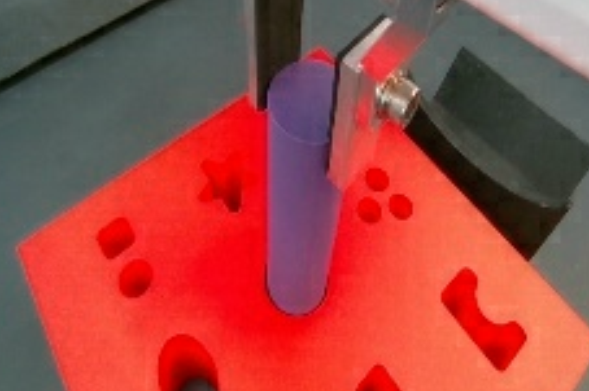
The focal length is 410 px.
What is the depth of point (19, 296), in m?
0.27
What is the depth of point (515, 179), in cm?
31.8
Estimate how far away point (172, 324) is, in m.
0.21
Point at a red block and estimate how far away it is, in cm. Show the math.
Position in the image: (434, 363)
Edges: (42, 315), (577, 315)
Size in pixels = 577 - 42 = 535 px
Actual size ≈ 28.5 cm
Distance = focal length × actual size / size in pixels = 410 × 28.5 / 535 = 21.8 cm
